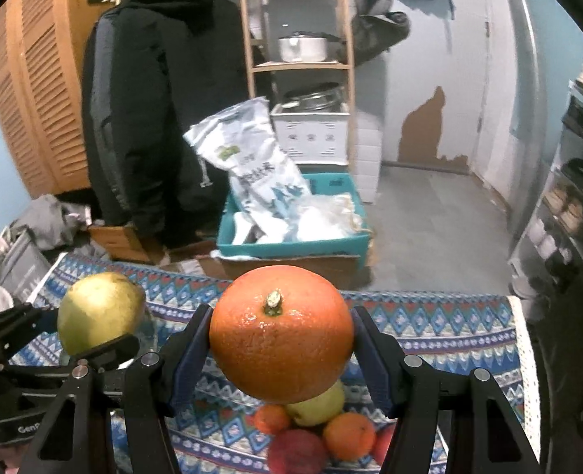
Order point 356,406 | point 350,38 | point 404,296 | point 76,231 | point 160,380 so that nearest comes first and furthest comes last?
point 160,380, point 356,406, point 404,296, point 350,38, point 76,231

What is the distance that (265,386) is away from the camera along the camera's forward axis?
0.082 metres

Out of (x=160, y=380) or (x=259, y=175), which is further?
(x=259, y=175)

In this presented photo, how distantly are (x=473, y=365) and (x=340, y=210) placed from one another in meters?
0.429

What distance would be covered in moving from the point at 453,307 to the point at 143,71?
821 mm

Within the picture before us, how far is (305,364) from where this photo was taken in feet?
0.267

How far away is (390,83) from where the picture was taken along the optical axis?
119.7 centimetres

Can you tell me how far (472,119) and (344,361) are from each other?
1.815m

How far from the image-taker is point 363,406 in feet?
0.944

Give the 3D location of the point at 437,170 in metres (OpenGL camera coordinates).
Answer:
(1.003, 0.459, -1.499)

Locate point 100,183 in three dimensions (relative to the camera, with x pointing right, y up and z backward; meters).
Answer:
(-0.587, 0.174, -0.613)

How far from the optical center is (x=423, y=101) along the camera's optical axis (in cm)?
122.7

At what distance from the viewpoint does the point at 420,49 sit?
1.008m

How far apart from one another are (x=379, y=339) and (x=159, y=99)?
2.139 ft

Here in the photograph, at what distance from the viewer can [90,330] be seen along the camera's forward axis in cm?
11.5

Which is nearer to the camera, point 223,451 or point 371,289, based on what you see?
point 223,451

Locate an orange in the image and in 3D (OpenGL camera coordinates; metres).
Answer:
[282, 344], at (-0.003, -0.037, -0.082)

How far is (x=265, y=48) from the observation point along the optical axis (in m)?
0.780
